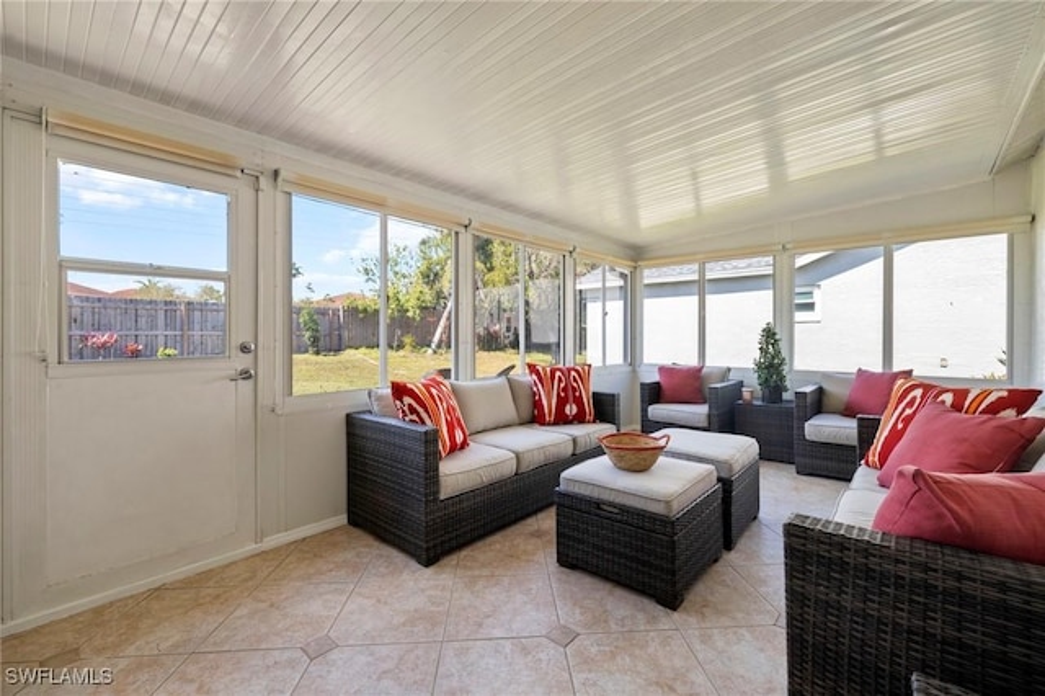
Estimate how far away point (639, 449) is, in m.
2.199
